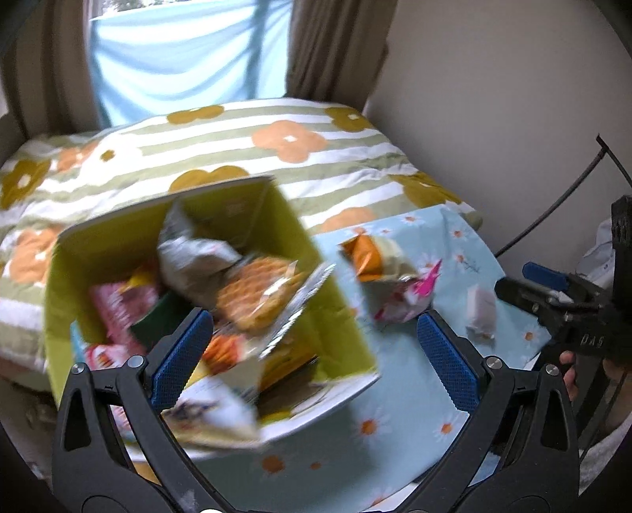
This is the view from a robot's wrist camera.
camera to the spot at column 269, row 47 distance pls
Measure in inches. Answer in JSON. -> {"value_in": 40.1}
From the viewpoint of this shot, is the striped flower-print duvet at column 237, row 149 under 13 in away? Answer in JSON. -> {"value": false}
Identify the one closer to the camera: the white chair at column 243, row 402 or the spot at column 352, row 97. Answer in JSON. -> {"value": null}
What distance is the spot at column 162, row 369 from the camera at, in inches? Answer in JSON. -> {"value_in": 2.4}
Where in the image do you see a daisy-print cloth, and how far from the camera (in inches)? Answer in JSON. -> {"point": [394, 425], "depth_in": 9.5}
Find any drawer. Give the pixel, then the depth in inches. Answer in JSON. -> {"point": null, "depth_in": null}
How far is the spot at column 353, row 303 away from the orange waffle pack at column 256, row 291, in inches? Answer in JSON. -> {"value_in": 6.9}
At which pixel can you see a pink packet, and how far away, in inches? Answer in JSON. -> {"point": [402, 300], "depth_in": 12.6}
